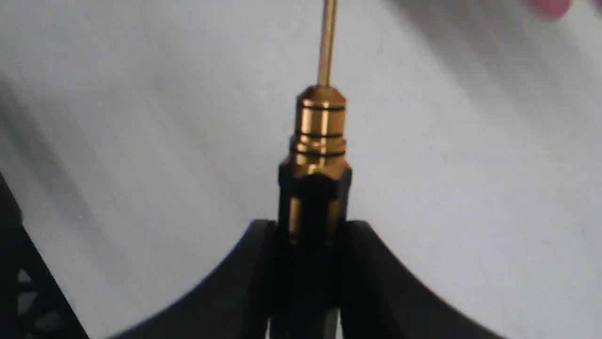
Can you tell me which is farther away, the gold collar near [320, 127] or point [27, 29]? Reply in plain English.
Of the two, the gold collar near [320, 127] and point [27, 29], the farther is point [27, 29].
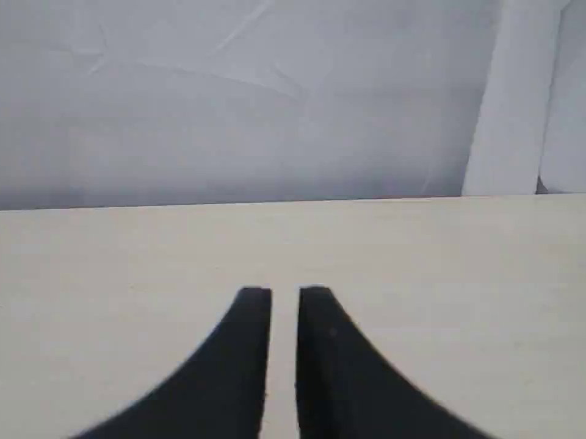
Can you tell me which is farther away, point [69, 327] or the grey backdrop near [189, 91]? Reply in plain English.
Of the two, point [69, 327] and the grey backdrop near [189, 91], the farther is the grey backdrop near [189, 91].
